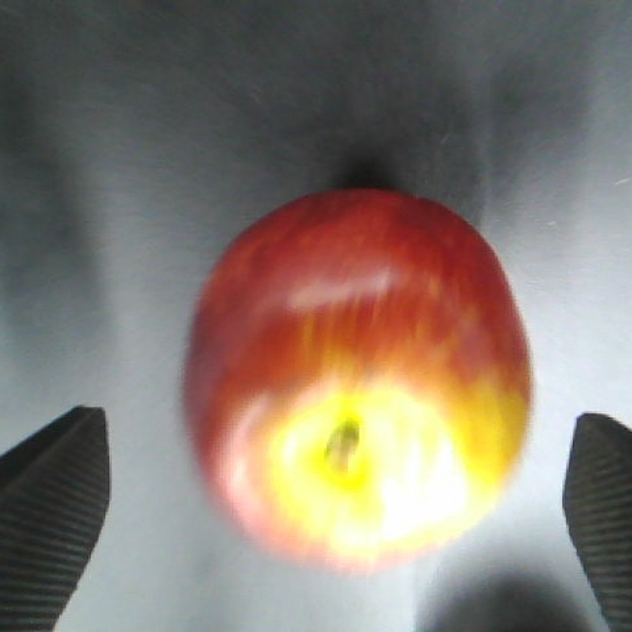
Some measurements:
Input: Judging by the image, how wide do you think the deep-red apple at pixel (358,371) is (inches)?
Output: 2.7
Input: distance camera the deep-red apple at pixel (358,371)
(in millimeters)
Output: 110
